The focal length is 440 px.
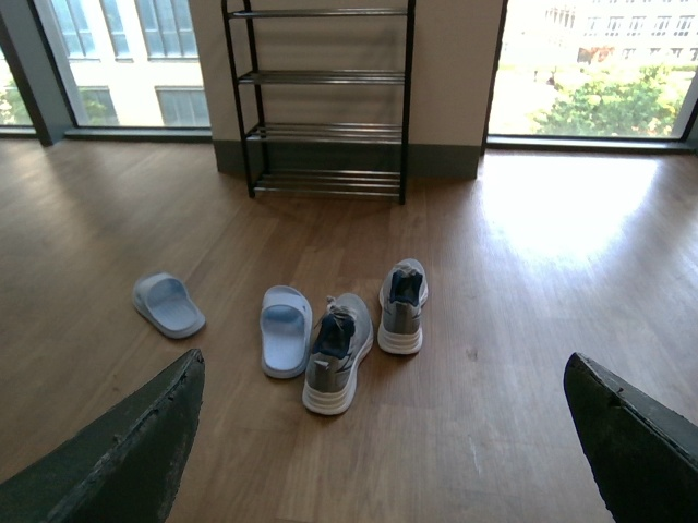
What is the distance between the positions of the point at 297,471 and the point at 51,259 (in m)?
0.945

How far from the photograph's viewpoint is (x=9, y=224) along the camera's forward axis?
1.340 m

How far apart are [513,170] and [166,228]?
1245 millimetres

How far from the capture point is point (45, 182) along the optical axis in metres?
1.626

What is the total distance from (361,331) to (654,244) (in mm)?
904

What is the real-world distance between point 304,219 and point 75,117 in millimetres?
1588

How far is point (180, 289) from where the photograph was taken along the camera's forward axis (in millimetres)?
1000

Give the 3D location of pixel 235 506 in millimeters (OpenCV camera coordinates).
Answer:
(-162, 340, 611)

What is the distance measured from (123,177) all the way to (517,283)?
4.818 feet

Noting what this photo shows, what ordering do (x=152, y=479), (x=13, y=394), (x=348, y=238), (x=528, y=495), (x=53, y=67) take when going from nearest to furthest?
(x=152, y=479), (x=528, y=495), (x=13, y=394), (x=348, y=238), (x=53, y=67)

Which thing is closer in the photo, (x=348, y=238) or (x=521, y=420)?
(x=521, y=420)

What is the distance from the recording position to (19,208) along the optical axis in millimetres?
1439

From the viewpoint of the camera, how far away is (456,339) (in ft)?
2.879

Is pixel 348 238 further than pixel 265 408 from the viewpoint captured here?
Yes

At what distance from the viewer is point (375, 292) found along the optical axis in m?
1.013

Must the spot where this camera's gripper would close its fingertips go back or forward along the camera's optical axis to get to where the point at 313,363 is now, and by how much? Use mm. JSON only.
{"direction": "forward", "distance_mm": 629}

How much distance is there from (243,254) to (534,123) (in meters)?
1.494

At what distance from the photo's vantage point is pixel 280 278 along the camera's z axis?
3.505 feet

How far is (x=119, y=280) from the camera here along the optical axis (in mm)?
1074

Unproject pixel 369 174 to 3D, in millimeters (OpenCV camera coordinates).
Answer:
(73, -341, 1614)

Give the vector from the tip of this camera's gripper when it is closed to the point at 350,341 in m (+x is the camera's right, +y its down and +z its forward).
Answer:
(-0.006, 0.110, 0.667)

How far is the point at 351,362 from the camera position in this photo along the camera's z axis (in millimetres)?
745

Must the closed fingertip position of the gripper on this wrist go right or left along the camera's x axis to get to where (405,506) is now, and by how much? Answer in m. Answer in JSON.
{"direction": "right", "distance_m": 0.071}

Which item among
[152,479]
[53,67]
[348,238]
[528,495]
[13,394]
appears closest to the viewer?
[152,479]

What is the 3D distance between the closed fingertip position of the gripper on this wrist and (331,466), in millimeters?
628

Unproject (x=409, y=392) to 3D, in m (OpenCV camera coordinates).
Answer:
(0.107, 0.224, 0.770)

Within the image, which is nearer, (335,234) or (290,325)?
(290,325)
